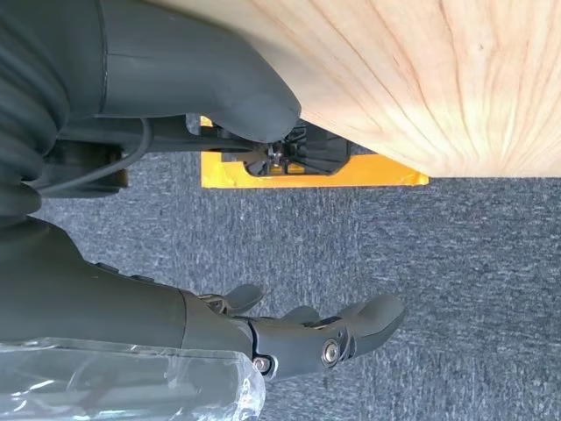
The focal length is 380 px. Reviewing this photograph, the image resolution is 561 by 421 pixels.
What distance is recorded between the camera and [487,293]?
641 mm

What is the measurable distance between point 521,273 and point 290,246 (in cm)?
44.0

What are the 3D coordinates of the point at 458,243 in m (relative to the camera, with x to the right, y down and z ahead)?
(0.322, 0.059, 0.660)

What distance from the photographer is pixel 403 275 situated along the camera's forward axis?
27.97 inches

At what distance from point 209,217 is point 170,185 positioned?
145 millimetres

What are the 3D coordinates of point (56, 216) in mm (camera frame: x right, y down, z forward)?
(-698, 18, 1210)

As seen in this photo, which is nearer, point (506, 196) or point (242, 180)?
point (506, 196)

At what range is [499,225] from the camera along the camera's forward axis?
0.629m

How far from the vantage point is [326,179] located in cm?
77.3

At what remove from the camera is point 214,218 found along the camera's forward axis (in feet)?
3.013

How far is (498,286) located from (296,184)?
0.427 meters

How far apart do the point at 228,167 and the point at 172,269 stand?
315 millimetres

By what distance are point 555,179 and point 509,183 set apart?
0.217 feet

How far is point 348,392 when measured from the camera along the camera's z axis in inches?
30.60

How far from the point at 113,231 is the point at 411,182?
82.2cm

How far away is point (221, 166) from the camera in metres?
0.899

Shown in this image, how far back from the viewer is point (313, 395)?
0.817 metres

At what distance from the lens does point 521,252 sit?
61.4 cm

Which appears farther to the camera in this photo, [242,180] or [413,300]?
[242,180]

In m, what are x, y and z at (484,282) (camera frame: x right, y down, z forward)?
(0.360, 0.128, 0.643)

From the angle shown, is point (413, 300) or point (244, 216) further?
point (244, 216)
